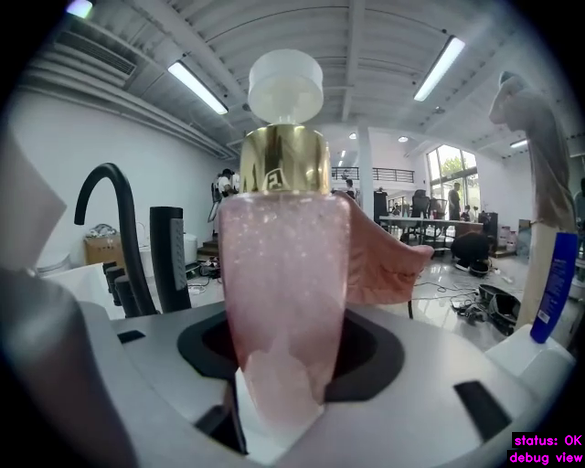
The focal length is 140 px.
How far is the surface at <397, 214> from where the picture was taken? Approx. 2.39 m.
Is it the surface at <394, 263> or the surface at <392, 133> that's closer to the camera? The surface at <394, 263>.
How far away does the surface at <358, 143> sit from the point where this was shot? Approx. 2.33 m.
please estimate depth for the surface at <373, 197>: Approx. 2.33 m.
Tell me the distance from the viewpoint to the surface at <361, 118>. Approx. 2.20 m.
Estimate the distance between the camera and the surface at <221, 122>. Approx. 2.38 m.
